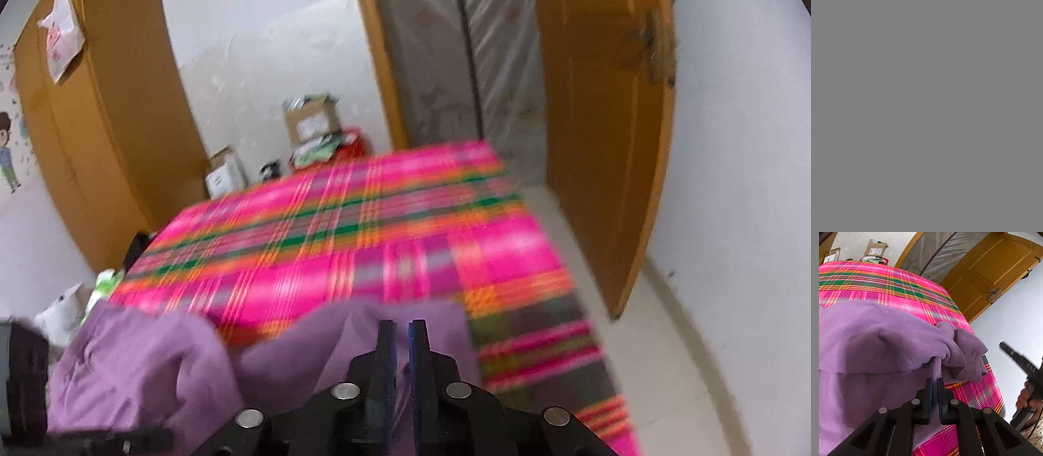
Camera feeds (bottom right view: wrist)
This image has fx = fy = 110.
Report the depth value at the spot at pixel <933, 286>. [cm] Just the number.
51.1
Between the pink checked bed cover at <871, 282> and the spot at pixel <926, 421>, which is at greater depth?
pink checked bed cover at <871, 282>
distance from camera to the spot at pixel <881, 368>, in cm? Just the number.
13.1
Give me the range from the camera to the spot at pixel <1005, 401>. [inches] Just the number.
30.5
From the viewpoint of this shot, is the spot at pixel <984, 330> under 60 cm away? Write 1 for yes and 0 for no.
0
